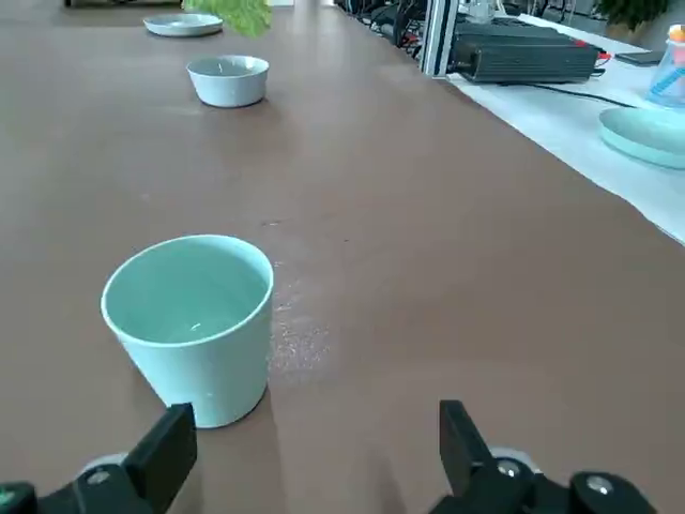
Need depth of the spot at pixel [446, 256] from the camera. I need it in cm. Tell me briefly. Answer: The depth of the spot at pixel [446, 256] is 35.1 cm.
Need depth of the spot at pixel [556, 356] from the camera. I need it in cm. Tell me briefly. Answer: The depth of the spot at pixel [556, 356] is 27.2 cm.
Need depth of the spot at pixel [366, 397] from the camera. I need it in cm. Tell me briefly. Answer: The depth of the spot at pixel [366, 397] is 24.3 cm.
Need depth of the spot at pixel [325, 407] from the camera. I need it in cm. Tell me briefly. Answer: The depth of the spot at pixel [325, 407] is 23.7 cm.
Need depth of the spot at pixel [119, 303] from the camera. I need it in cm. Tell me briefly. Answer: The depth of the spot at pixel [119, 303] is 19.6 cm.
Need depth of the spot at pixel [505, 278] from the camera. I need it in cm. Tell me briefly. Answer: The depth of the spot at pixel [505, 278] is 33.2 cm.
